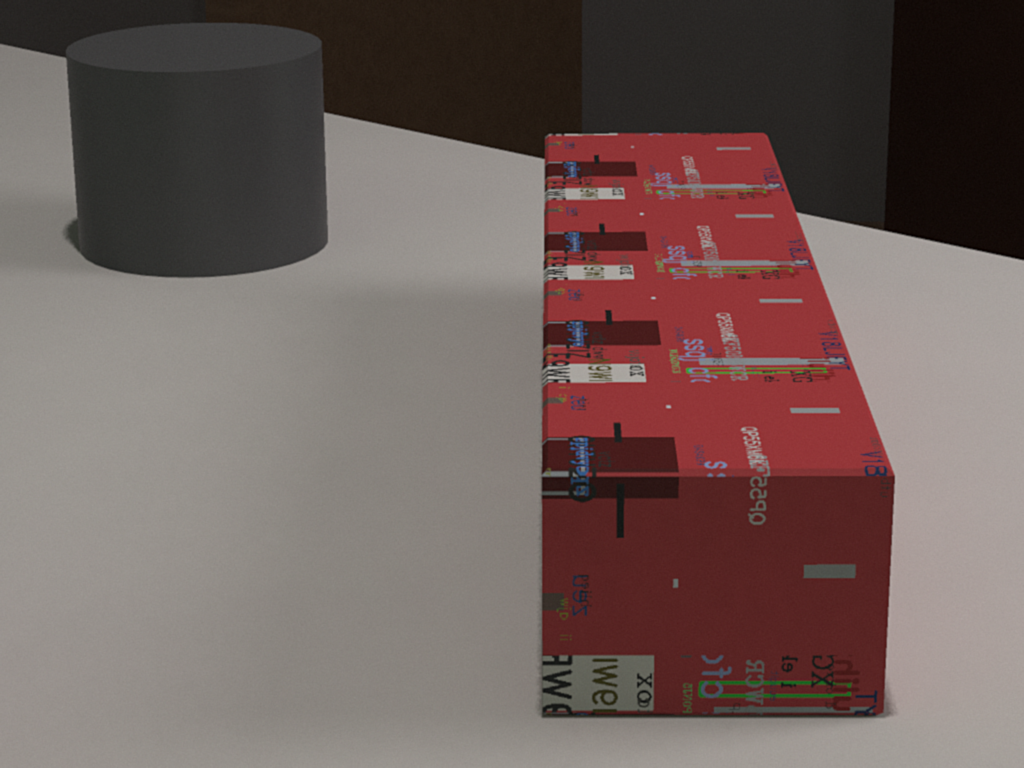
### Estimate the camera's range to the cylinder at (x=198, y=148). Report lengths in inches. Answer in a sentence.
The picture puts the cylinder at (x=198, y=148) at a depth of 20.3 inches.

### Along the viewing direction, how far away is the box at (x=701, y=444), in inches? Answer in a sentence.
The range from the camera to the box at (x=701, y=444) is 12.6 inches.

### Can you tell me whether the spot at pixel (x=868, y=431) or the spot at pixel (x=618, y=303) is closer to the camera? Answer in a sentence.
When the spot at pixel (x=868, y=431) and the spot at pixel (x=618, y=303) are compared by distance to the camera, the closer is the spot at pixel (x=868, y=431).

### What's the 3D distance the cylinder at (x=198, y=148) to the box at (x=701, y=444), in inches? Reply in plain English.
Straight-line distance, the cylinder at (x=198, y=148) to the box at (x=701, y=444): 8.8 inches.

### In this picture, how far from the camera is the spot at pixel (x=579, y=718), in inches? Answer in a sentence.
The camera is separated from the spot at pixel (x=579, y=718) by 12.8 inches.

### Need to know the nearer one: the spot at pixel (x=66, y=183) or the spot at pixel (x=366, y=54). Answer in a sentence.
Of the spot at pixel (x=66, y=183) and the spot at pixel (x=366, y=54), the shallower in depth is the spot at pixel (x=66, y=183).

### Would you say the spot at pixel (x=921, y=105) or the spot at pixel (x=605, y=395) is farther from the camera? Answer in a sentence.
Between the spot at pixel (x=921, y=105) and the spot at pixel (x=605, y=395), the object deeper in the scene is the spot at pixel (x=921, y=105).

### what's the real distance the spot at pixel (x=579, y=718) to the spot at pixel (x=618, y=303)
Report lengths in inches. Answer in a sentence.
The segment joining the spot at pixel (x=579, y=718) and the spot at pixel (x=618, y=303) has a length of 3.3 inches.

